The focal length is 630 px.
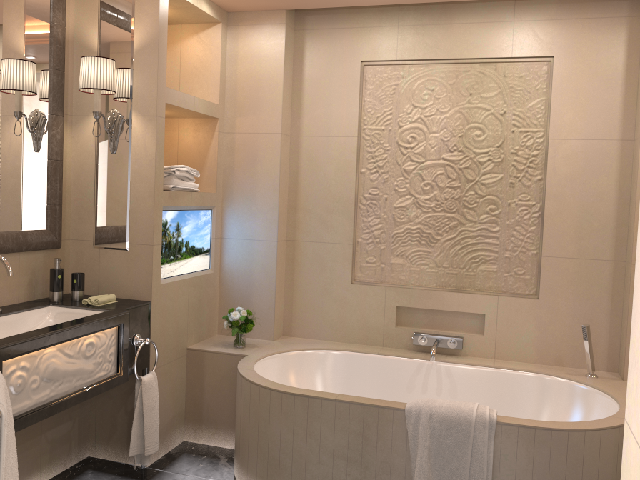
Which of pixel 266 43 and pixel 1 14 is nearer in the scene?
pixel 1 14

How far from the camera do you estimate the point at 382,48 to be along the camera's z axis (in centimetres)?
368

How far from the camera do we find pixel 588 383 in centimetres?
318

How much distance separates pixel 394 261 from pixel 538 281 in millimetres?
813

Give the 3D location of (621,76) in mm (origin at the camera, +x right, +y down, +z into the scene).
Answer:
(1582, -861, 3322)

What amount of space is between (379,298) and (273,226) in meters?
0.76

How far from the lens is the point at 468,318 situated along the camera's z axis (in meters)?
3.66

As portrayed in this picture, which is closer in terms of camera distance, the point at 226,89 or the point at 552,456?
the point at 552,456

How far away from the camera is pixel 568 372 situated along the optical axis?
337 cm

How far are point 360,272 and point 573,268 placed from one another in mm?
1192

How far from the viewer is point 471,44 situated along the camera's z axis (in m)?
3.54

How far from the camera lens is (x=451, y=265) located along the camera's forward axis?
366 cm

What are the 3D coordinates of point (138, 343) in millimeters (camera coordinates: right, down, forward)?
(-872, 497, 3054)

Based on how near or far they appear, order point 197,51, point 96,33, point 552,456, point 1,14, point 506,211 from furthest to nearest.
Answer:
point 197,51 → point 506,211 → point 96,33 → point 1,14 → point 552,456

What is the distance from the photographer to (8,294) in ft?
9.58

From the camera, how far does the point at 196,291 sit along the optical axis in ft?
11.9

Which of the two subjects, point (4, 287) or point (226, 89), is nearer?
point (4, 287)

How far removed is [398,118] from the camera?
3.71 meters

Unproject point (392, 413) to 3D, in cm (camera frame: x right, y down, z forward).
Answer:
(31, 73, 269)

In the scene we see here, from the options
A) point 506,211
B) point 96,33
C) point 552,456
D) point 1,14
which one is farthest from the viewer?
point 506,211

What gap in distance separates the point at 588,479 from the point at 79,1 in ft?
10.6

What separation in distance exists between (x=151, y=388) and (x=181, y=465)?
1.67 ft

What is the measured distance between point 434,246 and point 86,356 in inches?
78.2
